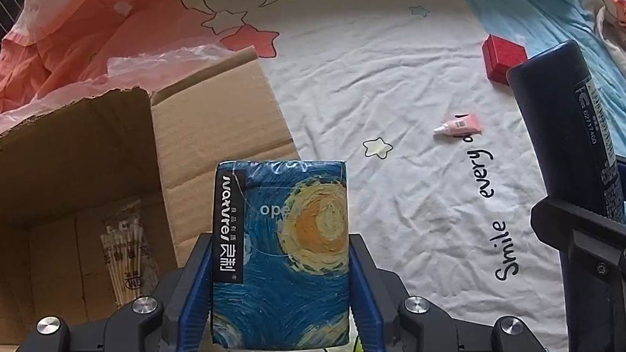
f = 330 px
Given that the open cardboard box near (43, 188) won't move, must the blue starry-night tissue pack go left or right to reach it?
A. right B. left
B. left
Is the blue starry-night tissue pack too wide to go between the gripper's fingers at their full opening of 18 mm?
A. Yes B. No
A. Yes
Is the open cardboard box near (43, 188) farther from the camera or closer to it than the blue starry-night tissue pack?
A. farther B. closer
A. farther
